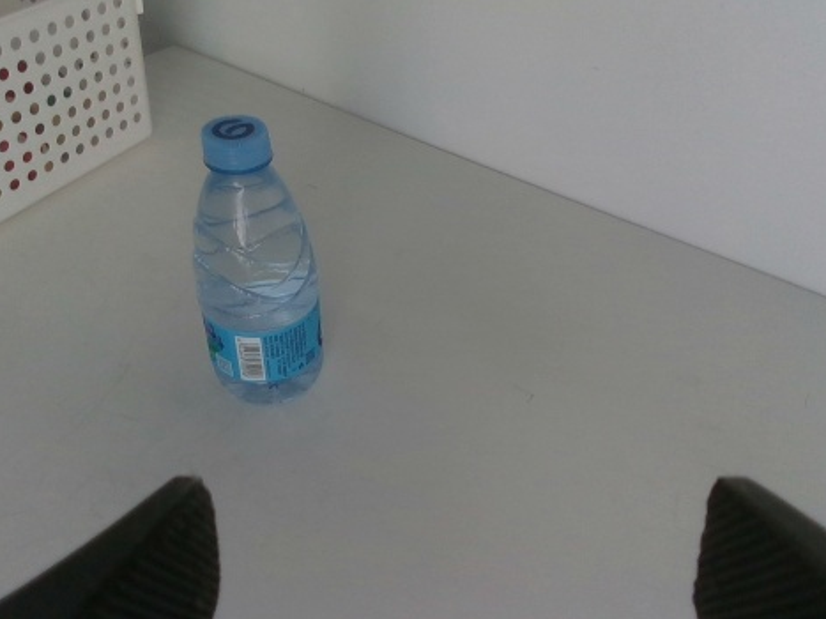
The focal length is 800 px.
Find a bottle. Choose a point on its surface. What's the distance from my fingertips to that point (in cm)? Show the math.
Where the fingertips would meet: at (465, 529), depth ≈ 11.9 cm
Bottle: at (253, 255), depth ≈ 40.5 cm
Ahead = object depth - fingertip depth = 40.5 - 11.9 = 28.6 cm
Right of the fingertips ≈ -9.1 cm
Down from the fingertips ≈ -6.2 cm
Distance = √(ahead² + right² + down²) = √(28.6² + (-9.1)² + (-6.2)²) = 30.6 cm
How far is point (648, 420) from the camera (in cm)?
47.3
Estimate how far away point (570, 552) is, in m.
0.404
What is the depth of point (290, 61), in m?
0.754
